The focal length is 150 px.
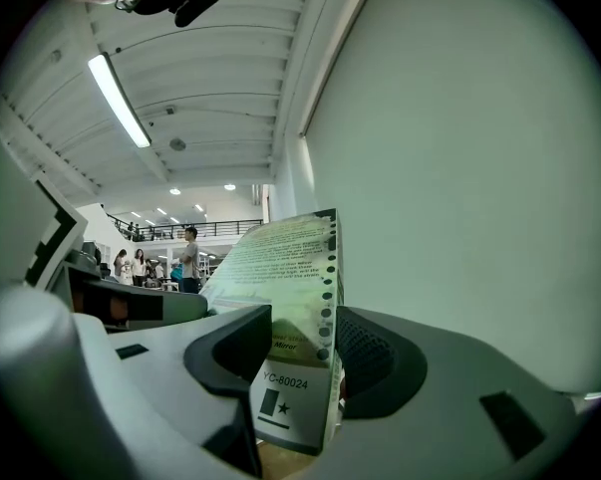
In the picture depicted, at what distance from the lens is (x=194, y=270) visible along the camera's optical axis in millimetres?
2025

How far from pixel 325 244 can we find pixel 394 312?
72.4 centimetres

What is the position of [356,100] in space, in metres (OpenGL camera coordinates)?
(0.342, 0.863, -0.686)

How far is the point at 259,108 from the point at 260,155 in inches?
34.91

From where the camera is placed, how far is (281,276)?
0.427 feet

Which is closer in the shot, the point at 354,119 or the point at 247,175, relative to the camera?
the point at 354,119

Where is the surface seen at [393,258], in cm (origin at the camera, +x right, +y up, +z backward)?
(43.5, -9.0, -64.2)

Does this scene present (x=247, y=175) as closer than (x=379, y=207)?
No

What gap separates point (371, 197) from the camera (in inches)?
29.55

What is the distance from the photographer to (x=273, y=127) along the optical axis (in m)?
1.733

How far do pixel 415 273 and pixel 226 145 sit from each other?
2.570 meters

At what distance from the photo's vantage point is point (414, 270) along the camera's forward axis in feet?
1.729

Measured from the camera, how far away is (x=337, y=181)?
3.473ft

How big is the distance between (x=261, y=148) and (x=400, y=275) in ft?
7.904

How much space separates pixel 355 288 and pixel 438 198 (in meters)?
0.723

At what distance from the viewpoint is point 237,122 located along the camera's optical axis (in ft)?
5.033

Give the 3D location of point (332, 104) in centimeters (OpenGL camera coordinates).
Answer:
(25.2, 108.9, -93.8)

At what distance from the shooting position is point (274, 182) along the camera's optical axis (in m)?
2.635

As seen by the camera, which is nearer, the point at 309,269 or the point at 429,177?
the point at 309,269

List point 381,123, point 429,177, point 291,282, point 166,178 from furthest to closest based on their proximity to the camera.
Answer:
point 166,178 > point 381,123 > point 429,177 > point 291,282

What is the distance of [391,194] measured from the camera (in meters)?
0.617

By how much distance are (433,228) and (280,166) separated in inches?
81.93

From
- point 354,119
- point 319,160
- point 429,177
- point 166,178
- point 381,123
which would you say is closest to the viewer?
point 429,177
